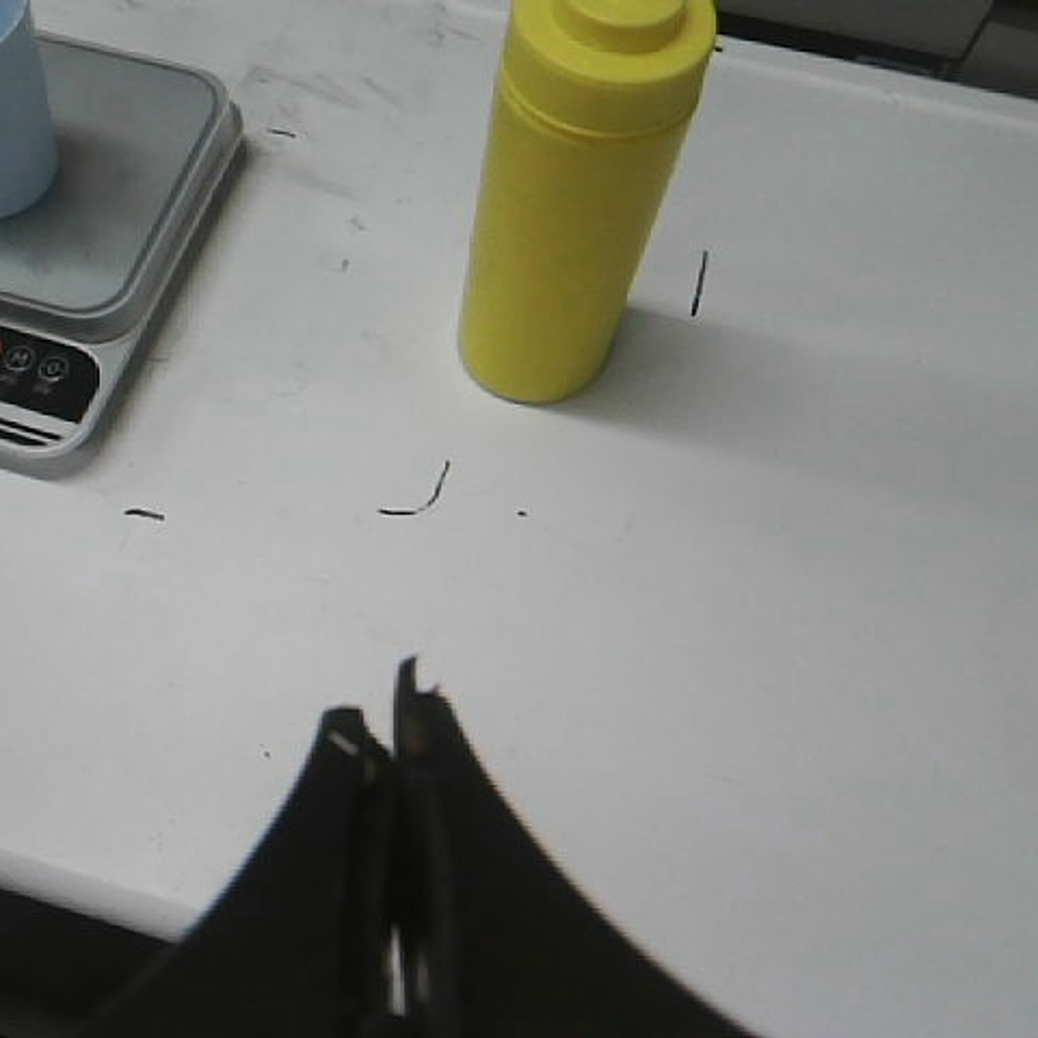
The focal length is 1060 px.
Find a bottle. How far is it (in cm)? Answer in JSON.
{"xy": [600, 85], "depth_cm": 30.0}
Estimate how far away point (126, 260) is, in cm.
43.0
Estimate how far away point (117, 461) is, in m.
0.43
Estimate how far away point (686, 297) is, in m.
0.47
